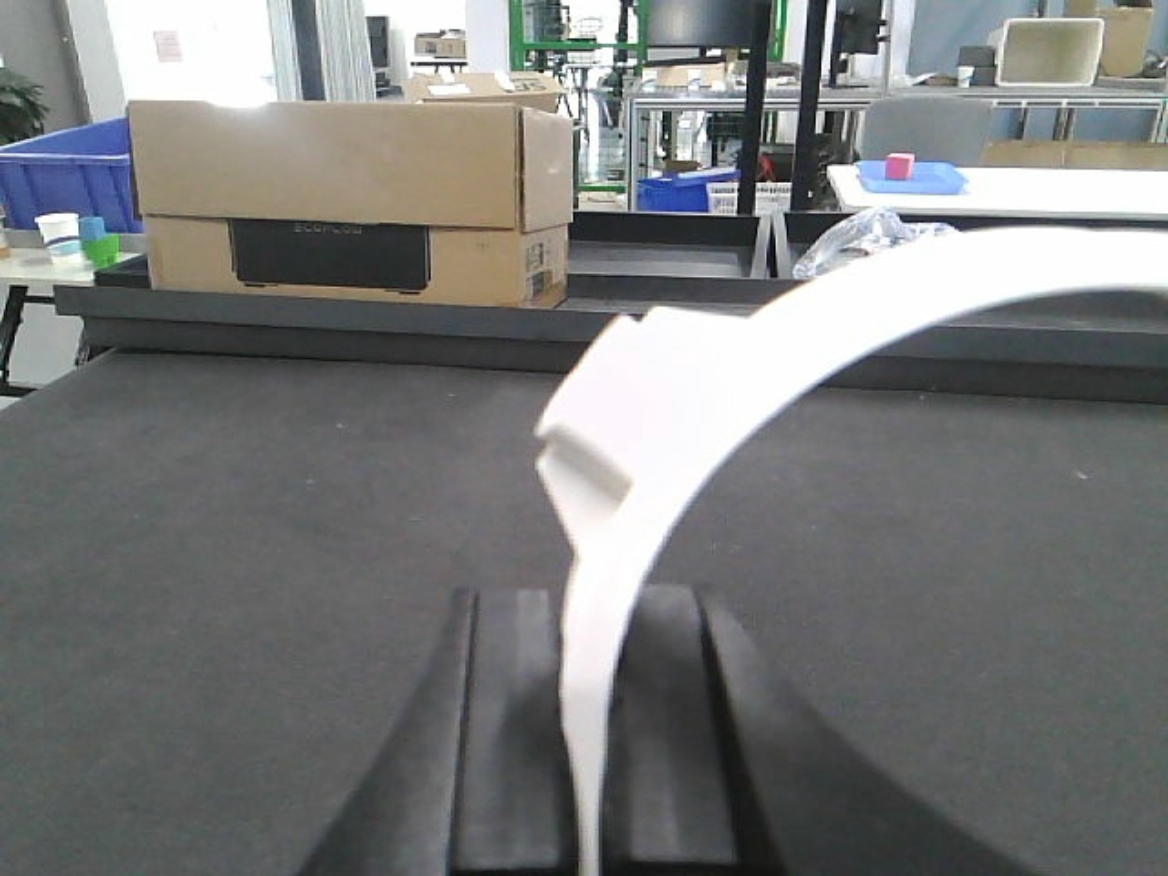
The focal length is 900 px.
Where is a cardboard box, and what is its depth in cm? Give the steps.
Pixel: (375, 201)
Edges: (140, 201), (571, 205)
Span in pixels = √((571 - 140)² + (205 - 201)²) = 431 px
Physical span ≈ 50.5 cm
Depth = focal length · physical span / span in pixels = 900 · 50.5 / 431 = 105.5 cm
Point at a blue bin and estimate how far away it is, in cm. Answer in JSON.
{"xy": [66, 172], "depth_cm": 168.6}
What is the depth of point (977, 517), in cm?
73.4
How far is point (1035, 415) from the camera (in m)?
0.903
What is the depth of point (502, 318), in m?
1.009
